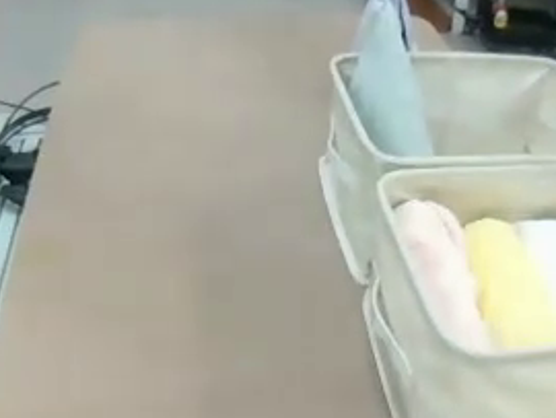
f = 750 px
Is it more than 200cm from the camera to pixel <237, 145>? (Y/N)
N
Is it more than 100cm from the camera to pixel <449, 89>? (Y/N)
N
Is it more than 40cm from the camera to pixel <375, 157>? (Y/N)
Y
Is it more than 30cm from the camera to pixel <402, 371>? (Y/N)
Y
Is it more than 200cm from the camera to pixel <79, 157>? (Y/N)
N
